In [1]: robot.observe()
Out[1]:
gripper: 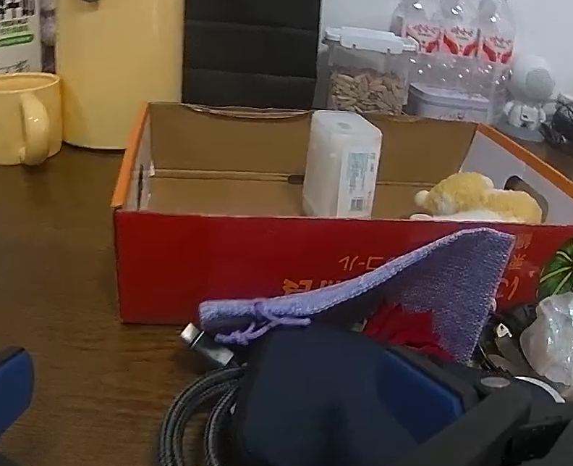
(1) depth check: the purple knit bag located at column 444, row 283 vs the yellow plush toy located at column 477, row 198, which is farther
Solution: The yellow plush toy.
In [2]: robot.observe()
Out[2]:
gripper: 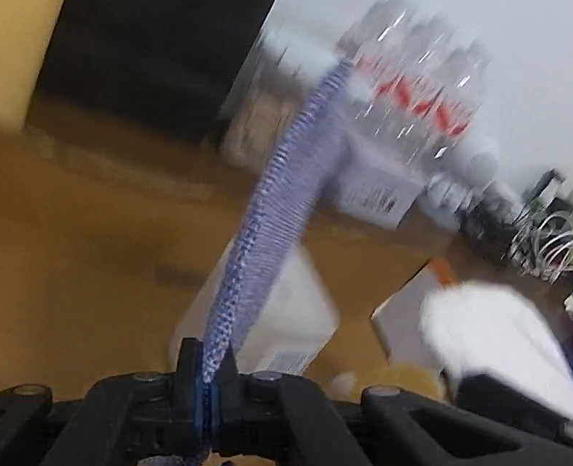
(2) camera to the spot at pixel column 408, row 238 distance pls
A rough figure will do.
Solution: 62 cm.
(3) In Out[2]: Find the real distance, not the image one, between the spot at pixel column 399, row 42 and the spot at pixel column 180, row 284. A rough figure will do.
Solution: 42 cm.
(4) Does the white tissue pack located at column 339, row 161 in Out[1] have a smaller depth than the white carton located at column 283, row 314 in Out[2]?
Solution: No.
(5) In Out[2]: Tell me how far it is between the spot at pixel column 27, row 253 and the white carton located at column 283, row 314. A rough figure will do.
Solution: 16 cm.
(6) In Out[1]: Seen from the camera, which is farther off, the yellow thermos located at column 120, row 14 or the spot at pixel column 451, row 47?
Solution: The spot at pixel column 451, row 47.
